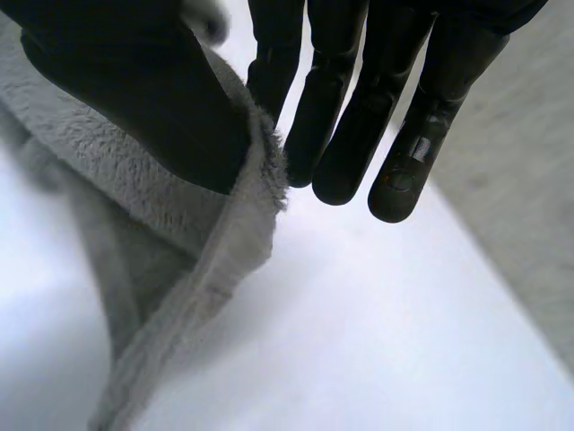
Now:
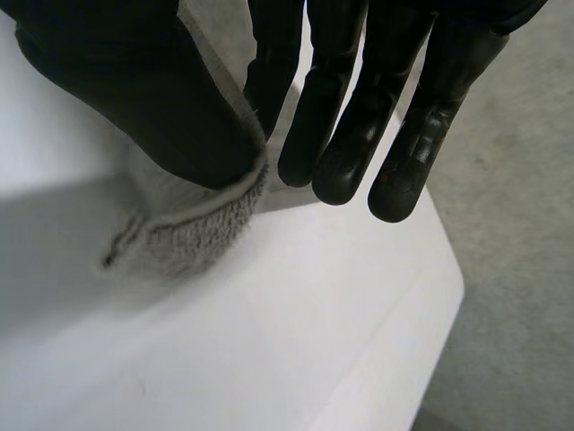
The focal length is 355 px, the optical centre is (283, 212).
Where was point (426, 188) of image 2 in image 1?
[512, 299]
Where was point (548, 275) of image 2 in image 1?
out of view
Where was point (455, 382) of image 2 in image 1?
out of view
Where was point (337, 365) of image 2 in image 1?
out of view
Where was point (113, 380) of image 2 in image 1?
out of view
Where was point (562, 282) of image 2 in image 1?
out of view
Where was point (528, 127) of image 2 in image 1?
out of view
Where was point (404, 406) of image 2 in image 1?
out of view
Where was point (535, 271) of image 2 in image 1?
out of view
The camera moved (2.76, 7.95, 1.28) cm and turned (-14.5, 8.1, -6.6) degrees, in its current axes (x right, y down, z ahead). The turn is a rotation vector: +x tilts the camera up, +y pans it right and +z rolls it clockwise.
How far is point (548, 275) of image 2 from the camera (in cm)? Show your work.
Match in image 1: out of view, so can't triangulate
Estimated depth ~ 64.8 cm
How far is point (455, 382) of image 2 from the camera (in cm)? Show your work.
Match in image 1: out of view, so can't triangulate
Estimated depth ~ 82.5 cm
